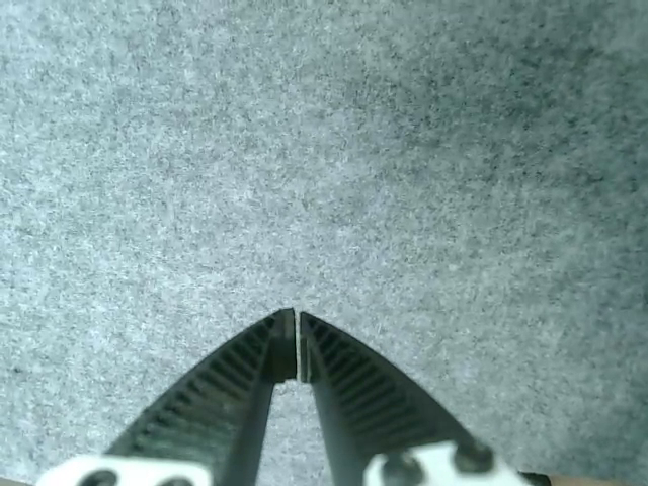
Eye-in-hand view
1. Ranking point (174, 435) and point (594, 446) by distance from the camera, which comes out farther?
point (594, 446)
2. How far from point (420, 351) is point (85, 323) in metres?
about 0.172m
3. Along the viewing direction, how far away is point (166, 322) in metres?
about 0.234m
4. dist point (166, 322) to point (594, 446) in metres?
about 0.228m
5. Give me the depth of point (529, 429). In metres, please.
about 0.233m
